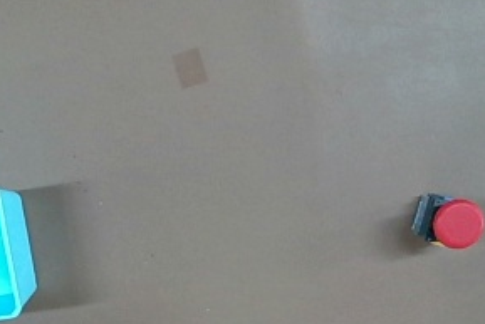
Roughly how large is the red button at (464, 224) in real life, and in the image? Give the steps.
True size ≈ 3.9 cm
Edge pixels: (433, 224), (484, 224)
Size in the image = 484 - 433 = 51 px
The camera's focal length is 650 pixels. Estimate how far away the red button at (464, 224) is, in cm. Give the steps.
Distance = focal length * true size / size in the image = 650 * 3.9 / 51 = 49.7 cm
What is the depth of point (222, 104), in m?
0.565
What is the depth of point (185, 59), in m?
0.560
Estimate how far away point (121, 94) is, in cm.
56.6
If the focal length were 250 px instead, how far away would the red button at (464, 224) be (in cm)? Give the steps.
Distance = focal length * true size / size in the image = 250 * 3.9 / 51 = 19.1 cm
